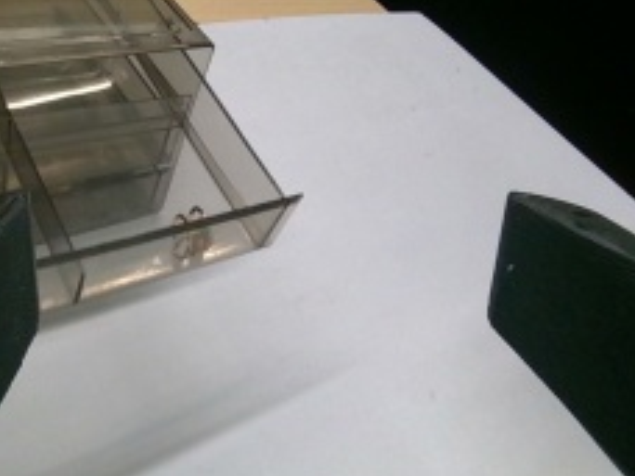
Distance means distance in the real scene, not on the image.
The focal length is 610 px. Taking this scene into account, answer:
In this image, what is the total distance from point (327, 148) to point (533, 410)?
0.192 m

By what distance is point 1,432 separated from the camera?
8.23 inches

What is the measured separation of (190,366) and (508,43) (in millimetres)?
1055

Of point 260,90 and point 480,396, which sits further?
point 260,90

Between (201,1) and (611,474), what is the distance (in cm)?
43.0

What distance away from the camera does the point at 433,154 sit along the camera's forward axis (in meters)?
0.447

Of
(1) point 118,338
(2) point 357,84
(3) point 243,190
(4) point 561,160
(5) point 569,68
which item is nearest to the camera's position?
(3) point 243,190

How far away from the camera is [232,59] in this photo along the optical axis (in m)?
0.422

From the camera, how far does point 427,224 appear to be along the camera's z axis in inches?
15.48

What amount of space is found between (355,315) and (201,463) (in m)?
0.115

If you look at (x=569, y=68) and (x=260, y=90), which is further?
(x=569, y=68)

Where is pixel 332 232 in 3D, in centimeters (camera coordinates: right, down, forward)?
(0.8, -0.3, 35.2)

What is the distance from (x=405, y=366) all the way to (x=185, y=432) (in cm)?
12.0

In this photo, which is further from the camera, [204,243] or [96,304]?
[96,304]

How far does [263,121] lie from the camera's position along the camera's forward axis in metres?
0.392

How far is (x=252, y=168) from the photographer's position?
0.705 ft

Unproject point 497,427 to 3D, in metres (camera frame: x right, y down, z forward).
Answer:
(0.086, 0.092, 0.312)

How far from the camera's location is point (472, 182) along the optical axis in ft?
1.459

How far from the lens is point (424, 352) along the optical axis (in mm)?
323

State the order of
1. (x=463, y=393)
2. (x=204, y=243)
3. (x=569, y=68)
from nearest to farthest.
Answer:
(x=204, y=243), (x=463, y=393), (x=569, y=68)

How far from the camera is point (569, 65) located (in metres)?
1.073

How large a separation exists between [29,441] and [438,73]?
43.9cm

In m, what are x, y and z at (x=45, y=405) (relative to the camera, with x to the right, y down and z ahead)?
(-0.105, 0.065, 0.223)
